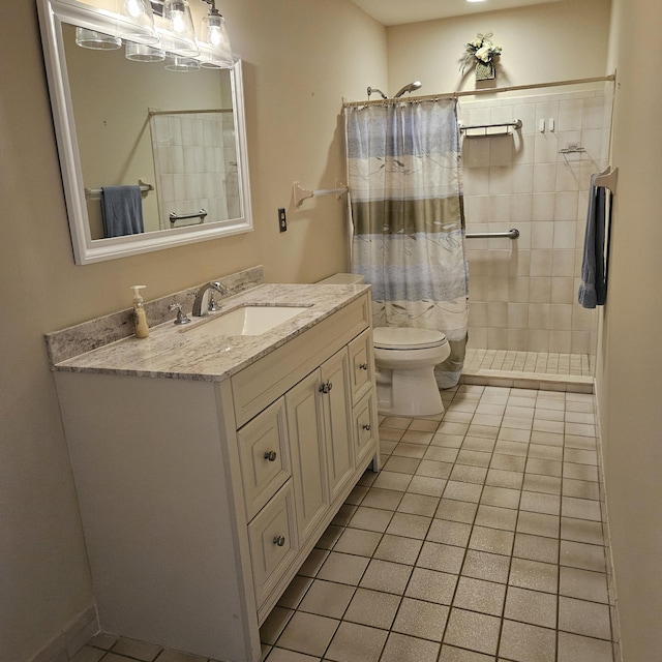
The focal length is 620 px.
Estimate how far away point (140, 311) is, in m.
1.95
